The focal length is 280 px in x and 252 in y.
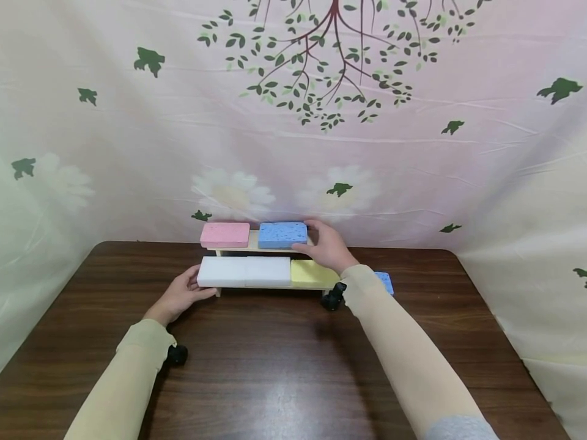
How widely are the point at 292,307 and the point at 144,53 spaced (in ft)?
1.90

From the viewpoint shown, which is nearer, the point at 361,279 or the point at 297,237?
the point at 361,279

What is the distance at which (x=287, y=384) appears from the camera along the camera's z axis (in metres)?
0.52

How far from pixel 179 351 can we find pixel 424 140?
2.066 ft

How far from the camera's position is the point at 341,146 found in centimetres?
50.0

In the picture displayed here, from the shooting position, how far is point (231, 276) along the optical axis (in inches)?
23.88

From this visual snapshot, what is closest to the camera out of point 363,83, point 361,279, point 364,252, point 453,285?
point 363,83

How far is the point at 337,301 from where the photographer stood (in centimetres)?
50.9

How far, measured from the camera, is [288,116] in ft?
1.48

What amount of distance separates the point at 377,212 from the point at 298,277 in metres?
0.25

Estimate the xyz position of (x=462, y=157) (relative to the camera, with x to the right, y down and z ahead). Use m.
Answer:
(0.334, -0.137, 0.566)

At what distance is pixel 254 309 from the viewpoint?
63.4 cm

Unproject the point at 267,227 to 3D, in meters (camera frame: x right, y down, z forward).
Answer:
(-0.058, 0.019, 0.631)

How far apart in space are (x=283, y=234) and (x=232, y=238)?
11.5 cm

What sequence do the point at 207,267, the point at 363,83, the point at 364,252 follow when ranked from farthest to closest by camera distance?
1. the point at 364,252
2. the point at 207,267
3. the point at 363,83

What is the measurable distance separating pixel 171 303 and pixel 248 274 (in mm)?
164

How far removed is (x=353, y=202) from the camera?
0.63m

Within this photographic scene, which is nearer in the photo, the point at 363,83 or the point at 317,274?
the point at 363,83

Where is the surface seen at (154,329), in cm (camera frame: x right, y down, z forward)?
(-24.5, 21.5, 49.3)

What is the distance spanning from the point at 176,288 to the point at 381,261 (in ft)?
1.74

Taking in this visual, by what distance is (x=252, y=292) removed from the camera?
2.163ft

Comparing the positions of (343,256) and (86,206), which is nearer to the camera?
(343,256)

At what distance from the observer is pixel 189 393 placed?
0.49 meters
